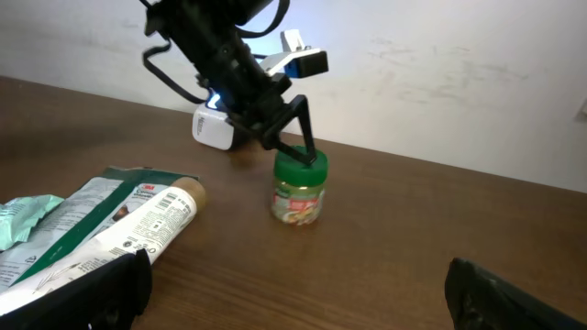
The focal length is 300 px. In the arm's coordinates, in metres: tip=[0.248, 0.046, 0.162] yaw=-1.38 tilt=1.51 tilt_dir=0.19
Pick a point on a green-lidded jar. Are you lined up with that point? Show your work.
Green-lidded jar: pixel (300, 198)
Going straight down, the gripper lands: below the image
Error right in the image: about 0.021 m
Error up in the image: about 0.229 m
Image right, in the arm's axes = (cos(yaw), sin(yaw)) = (cos(-1.38), sin(-1.38)) = (0.190, -0.982)
Image up, in the arm's axes = (-sin(yaw), cos(yaw)) = (0.982, 0.190)
Move = error right * image right + error up * image up = 0.021 * (0.190, -0.982) + 0.229 * (0.982, 0.190) = (0.229, 0.023) m
Goal = tip + move = (0.248, 0.046) + (0.229, 0.023) = (0.477, 0.069) m
Distance to move = sqrt(0.229^2 + 0.023^2) = 0.230 m
Lined up (within 0.02 m)? 0.230 >= 0.02, so no
